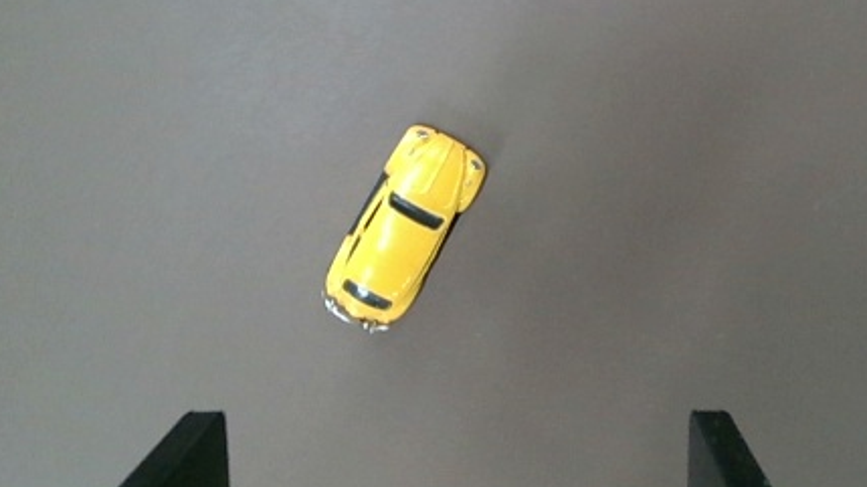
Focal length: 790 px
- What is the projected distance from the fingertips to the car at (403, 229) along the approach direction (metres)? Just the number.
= 0.223
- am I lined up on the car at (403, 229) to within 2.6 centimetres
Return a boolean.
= False
